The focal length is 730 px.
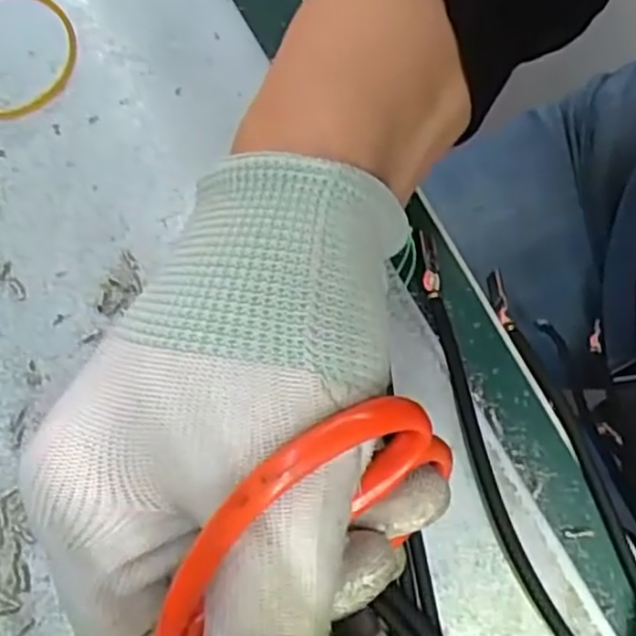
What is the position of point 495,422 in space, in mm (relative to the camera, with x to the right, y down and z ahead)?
(56, 33, 228)

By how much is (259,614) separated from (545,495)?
0.120 meters

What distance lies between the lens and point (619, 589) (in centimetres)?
21.8

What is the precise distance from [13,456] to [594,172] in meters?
0.362

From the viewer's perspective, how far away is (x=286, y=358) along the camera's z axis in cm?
13.8

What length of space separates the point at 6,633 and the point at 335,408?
135mm

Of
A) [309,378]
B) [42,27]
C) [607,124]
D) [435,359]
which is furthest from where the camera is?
[607,124]

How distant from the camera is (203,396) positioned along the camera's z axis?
137 mm

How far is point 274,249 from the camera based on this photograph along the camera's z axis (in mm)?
142

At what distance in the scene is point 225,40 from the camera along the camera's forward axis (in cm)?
24.2

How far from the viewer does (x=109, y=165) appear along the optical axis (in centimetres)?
23.3

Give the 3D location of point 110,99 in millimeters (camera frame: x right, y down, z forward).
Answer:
(-67, -71, 238)

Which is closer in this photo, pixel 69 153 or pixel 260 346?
pixel 260 346

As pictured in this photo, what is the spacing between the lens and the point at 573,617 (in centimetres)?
20.3

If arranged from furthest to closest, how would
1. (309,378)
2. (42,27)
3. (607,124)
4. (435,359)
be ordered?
(607,124), (42,27), (435,359), (309,378)

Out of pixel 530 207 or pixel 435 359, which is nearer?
pixel 435 359

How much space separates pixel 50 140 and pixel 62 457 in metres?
0.131

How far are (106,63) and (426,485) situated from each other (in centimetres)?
17.1

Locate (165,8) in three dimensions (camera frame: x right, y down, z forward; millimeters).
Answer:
(-50, -101, 242)

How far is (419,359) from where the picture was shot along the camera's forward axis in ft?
0.721

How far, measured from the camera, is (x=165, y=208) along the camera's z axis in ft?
0.754

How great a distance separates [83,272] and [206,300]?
0.100 meters

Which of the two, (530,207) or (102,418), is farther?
(530,207)
